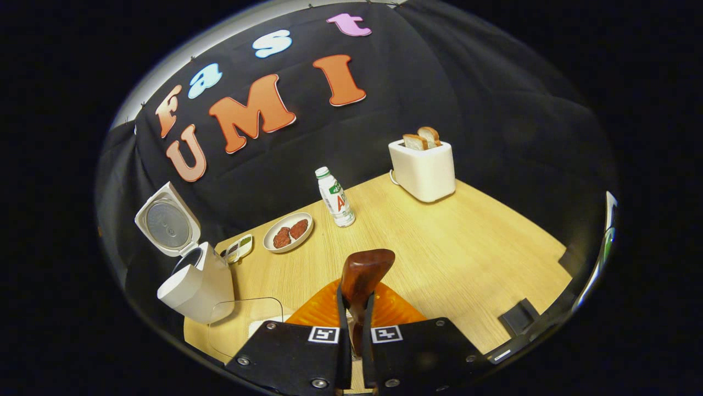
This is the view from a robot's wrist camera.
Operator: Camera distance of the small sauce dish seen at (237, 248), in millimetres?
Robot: 591 millimetres
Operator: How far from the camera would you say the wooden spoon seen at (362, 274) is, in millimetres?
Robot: 91 millimetres
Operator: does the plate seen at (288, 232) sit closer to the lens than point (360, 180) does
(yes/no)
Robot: yes
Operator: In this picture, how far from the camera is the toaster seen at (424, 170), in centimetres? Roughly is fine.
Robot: 39 centimetres
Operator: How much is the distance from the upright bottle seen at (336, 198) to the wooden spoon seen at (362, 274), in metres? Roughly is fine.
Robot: 0.37 metres
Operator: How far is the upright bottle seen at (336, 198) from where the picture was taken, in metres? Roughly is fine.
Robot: 0.45 metres
